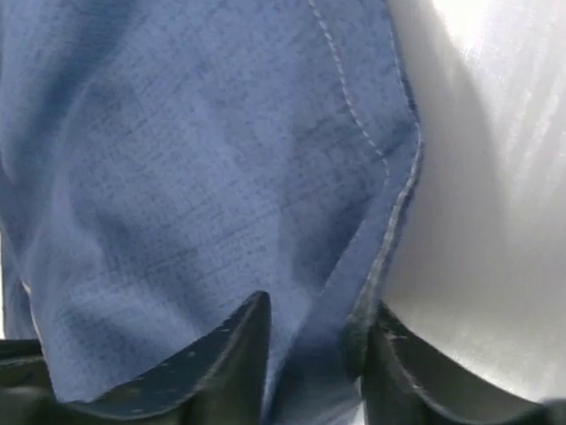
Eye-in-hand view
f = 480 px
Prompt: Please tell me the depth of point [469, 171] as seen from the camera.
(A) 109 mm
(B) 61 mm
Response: (A) 109 mm

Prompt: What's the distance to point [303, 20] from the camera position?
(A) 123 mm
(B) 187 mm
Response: (A) 123 mm

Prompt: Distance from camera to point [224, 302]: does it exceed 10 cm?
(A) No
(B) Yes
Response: (B) Yes

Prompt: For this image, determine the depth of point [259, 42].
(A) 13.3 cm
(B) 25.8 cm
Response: (A) 13.3 cm

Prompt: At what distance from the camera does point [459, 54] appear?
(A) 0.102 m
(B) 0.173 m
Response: (A) 0.102 m

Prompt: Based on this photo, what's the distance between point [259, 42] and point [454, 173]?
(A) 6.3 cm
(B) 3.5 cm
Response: (A) 6.3 cm

